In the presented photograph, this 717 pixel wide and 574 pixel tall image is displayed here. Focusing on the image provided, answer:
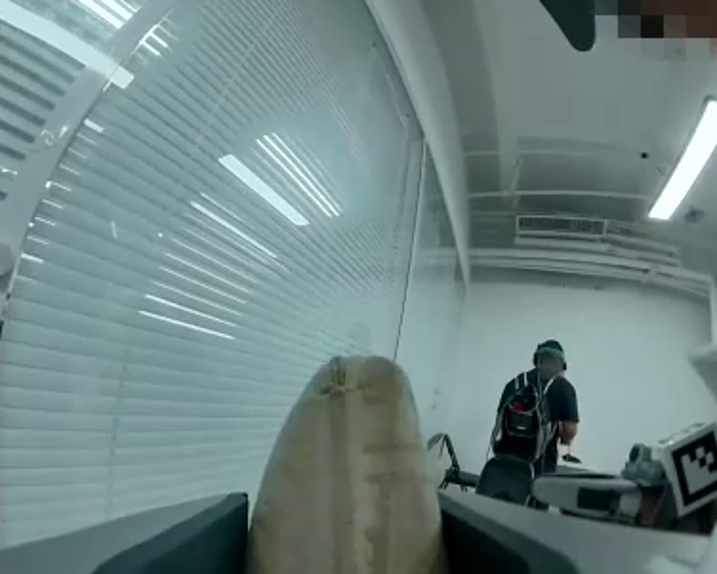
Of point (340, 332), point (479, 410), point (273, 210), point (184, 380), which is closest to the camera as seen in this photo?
point (184, 380)

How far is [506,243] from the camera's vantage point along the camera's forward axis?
2.987m

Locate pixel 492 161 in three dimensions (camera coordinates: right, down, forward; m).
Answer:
(1.251, -1.197, 2.587)

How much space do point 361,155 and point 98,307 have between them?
0.767m

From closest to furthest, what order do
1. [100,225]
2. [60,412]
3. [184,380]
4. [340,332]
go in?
1. [60,412]
2. [100,225]
3. [184,380]
4. [340,332]

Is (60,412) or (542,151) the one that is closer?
(60,412)

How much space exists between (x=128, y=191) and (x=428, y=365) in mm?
1630

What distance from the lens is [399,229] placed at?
1.111 metres

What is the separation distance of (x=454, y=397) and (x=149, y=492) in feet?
10.207

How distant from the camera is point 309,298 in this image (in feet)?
1.999

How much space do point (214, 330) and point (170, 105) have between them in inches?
12.87

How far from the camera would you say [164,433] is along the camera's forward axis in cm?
29.9

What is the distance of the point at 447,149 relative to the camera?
6.029ft

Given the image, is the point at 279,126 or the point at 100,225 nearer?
the point at 100,225

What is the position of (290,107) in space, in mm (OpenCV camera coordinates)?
(-128, -372, 551)

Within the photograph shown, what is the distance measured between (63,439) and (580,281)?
3.870 metres

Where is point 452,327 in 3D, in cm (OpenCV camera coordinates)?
(82.0, 32.9, 244.6)

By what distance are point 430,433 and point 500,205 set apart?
2.413 metres

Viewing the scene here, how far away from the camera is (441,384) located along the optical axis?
213.2 centimetres

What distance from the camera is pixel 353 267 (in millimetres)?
785

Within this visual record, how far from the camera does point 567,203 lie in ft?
8.968

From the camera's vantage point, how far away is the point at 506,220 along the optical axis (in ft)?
9.912
